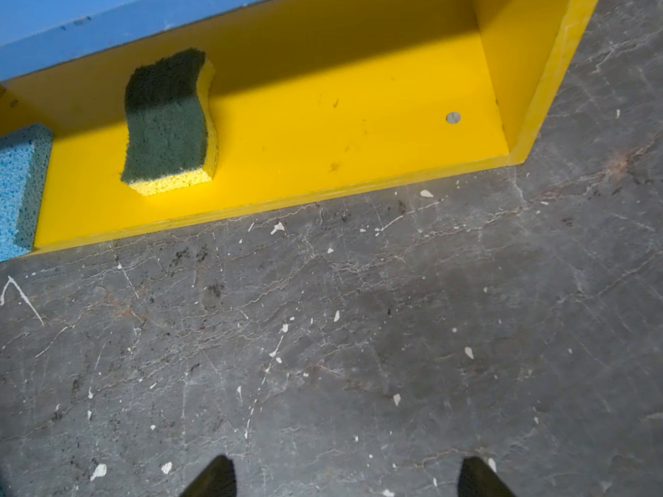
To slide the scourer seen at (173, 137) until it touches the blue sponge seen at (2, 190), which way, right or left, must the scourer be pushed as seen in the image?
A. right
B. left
B.
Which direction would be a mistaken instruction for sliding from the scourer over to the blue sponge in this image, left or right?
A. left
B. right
B.
